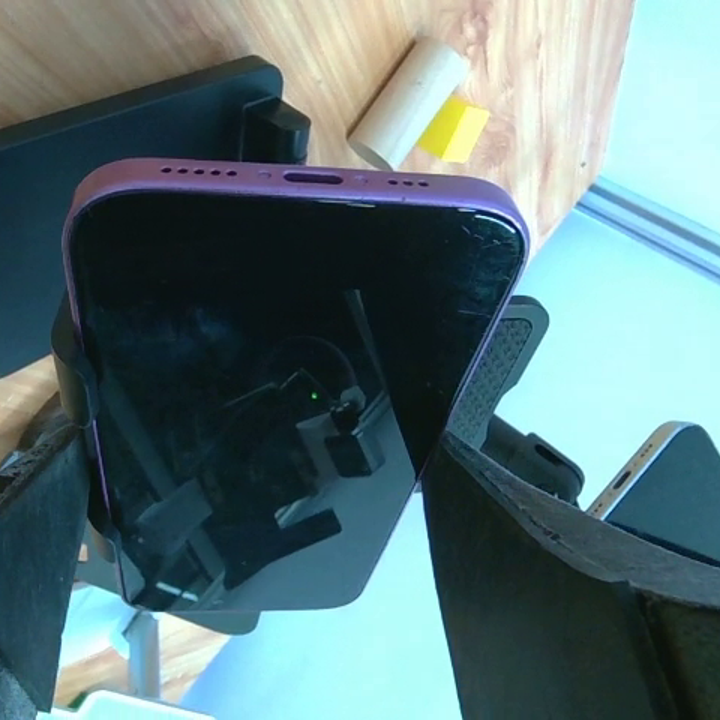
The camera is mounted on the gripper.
Operator: How far should the jaws open to grab the phone at pixel <291, 291> in millimetres? Just the number.
Robot: 73
Operator: Estimate how far from the lens the phone at pixel <291, 291> is. Give it in millimetres. Just the number.
Robot: 105
